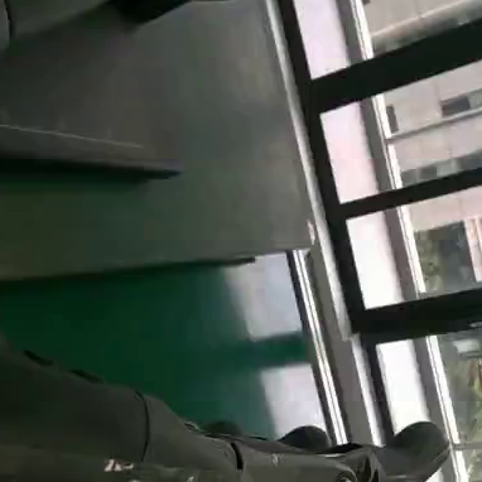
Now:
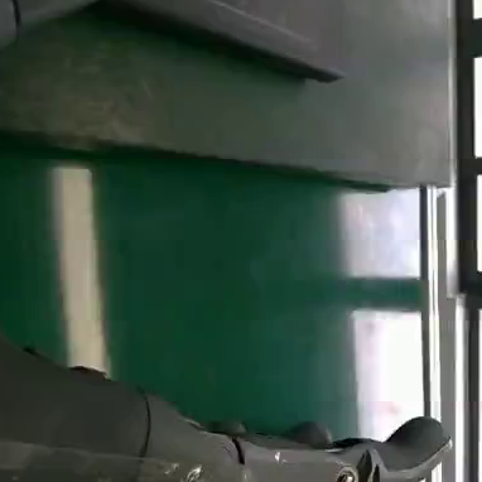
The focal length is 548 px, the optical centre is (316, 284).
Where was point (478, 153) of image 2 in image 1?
[342, 199]
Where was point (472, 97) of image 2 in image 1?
[325, 149]
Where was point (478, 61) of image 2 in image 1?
[324, 116]
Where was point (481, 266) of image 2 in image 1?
[367, 304]
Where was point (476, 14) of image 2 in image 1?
[313, 75]
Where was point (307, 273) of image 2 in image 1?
[187, 361]
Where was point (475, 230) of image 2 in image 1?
[354, 271]
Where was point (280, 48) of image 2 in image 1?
[110, 159]
